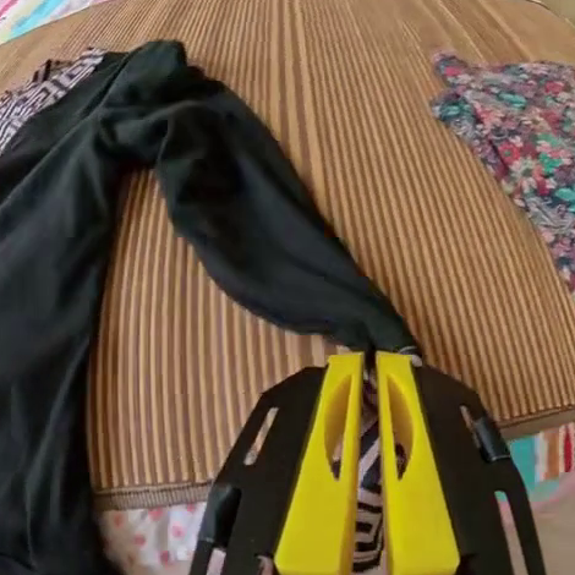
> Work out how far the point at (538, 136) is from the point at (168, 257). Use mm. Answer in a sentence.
The real-world distance between the point at (538, 136) and the point at (168, 257) is approximately 390 mm.
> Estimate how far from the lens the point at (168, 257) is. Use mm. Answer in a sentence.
Seen from the camera, the point at (168, 257) lies at a depth of 286 mm.
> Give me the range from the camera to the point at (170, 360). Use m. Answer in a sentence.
The point at (170, 360) is at a depth of 0.248 m.
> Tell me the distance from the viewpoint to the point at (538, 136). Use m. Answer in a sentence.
Relative to the camera, the point at (538, 136) sits at a depth of 0.295 m.
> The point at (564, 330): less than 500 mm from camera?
yes
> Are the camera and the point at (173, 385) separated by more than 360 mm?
no
